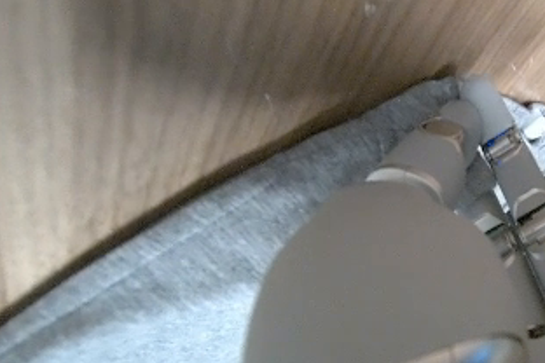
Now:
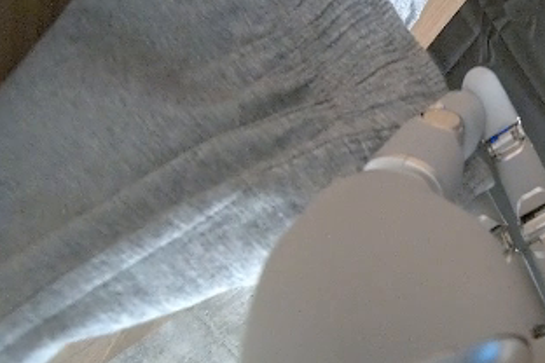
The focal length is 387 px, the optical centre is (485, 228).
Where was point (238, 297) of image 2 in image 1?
out of view
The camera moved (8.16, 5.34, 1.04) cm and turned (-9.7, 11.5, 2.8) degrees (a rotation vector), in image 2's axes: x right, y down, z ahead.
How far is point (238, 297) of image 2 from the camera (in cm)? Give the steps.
In image 1: out of view, so can't triangulate
Estimated depth ≈ 102.2 cm
